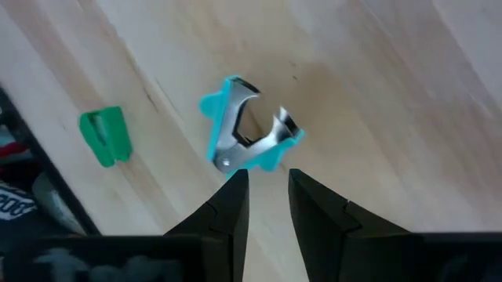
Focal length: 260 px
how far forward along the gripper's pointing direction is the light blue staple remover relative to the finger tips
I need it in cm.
1.0
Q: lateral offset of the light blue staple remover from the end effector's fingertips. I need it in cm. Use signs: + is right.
-1.6
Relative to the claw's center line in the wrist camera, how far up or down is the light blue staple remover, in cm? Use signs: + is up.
+1.0
